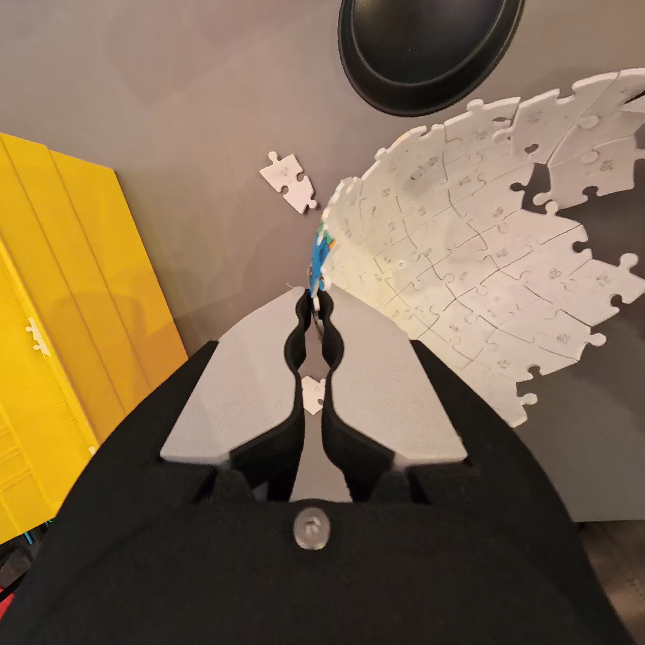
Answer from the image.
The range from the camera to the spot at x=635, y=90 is 4.0 in.
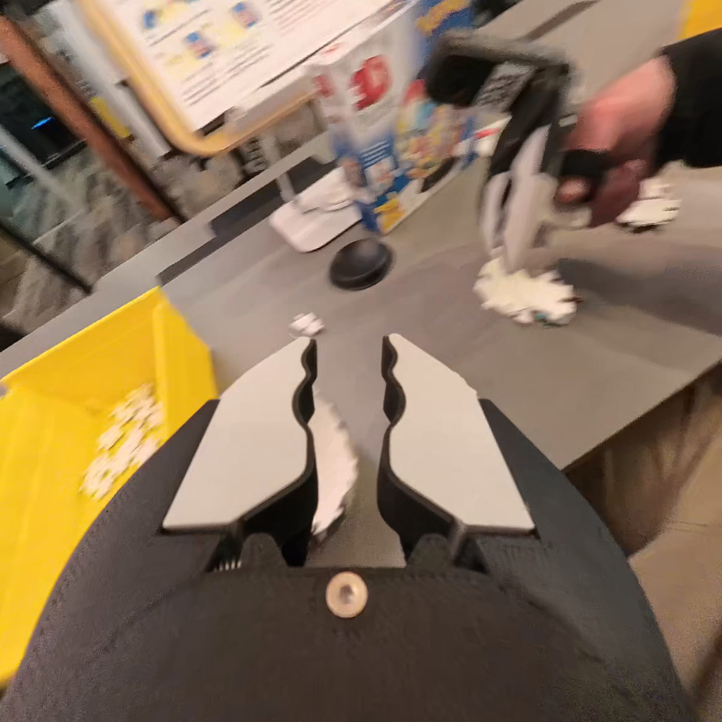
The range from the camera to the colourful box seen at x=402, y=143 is 15.6 in.
